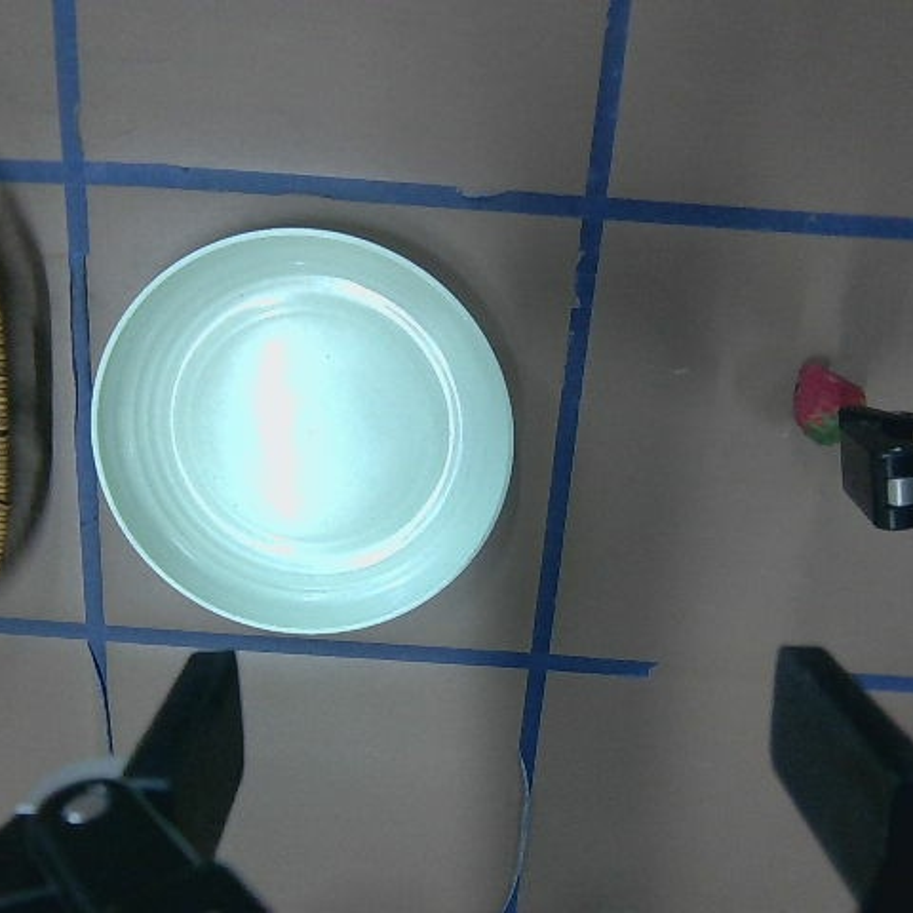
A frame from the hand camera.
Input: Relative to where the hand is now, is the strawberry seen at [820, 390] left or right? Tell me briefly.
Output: Going by the photo, right.
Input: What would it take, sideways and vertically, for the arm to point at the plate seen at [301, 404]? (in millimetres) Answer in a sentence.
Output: Move 85 mm left and 6 mm up to align with the plate seen at [301, 404].
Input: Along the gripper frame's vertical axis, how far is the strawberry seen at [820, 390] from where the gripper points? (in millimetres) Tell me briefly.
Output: Just 15 mm up.
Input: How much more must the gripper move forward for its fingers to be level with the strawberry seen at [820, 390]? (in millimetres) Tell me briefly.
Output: The strawberry seen at [820, 390]: 264 mm.
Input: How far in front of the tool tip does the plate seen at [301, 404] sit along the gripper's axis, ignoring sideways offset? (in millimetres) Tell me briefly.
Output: The plate seen at [301, 404]: 274 mm.
